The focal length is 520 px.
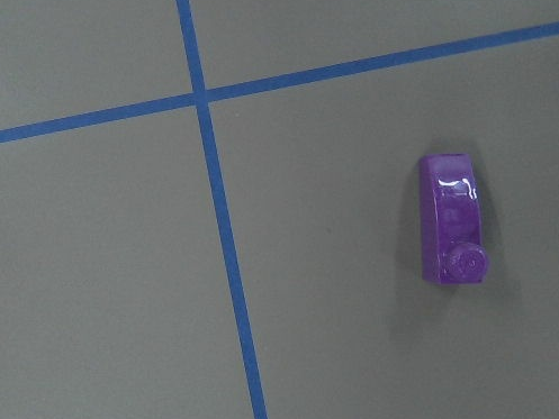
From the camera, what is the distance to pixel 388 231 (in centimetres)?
41.0

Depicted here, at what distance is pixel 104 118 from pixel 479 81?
293mm

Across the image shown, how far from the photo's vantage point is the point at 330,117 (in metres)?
0.412

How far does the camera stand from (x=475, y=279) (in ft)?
1.177

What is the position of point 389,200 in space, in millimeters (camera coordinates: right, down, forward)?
(85, -7, 411)

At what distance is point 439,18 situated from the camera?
0.419 m

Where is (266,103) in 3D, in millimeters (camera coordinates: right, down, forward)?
(-11, -82, 411)

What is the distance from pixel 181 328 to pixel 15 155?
0.620 feet

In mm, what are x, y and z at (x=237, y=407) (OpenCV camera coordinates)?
(-32, 153, 398)

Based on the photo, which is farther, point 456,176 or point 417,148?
point 417,148

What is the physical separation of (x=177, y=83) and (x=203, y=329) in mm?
193

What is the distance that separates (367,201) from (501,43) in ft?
0.527

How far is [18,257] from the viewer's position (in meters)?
0.399

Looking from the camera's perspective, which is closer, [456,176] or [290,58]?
[456,176]

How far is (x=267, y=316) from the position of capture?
1.320ft

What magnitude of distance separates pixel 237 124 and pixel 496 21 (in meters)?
0.216

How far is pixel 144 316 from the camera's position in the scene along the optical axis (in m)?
0.400

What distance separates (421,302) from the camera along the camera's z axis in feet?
1.336

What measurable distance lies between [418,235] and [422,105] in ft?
0.332

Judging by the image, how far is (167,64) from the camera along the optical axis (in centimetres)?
41.0
